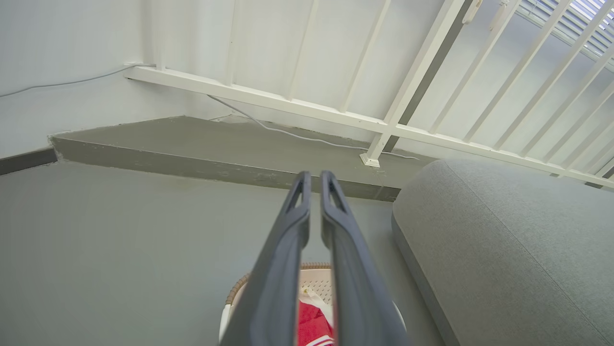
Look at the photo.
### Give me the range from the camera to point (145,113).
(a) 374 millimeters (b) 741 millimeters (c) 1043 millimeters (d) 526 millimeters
b

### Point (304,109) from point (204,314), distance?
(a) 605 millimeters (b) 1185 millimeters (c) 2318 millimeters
a

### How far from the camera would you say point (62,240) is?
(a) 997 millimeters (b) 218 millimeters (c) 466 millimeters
c

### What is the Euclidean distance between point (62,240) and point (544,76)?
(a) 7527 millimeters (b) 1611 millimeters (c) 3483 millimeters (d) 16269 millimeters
b

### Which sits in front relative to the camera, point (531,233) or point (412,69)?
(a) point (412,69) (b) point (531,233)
b

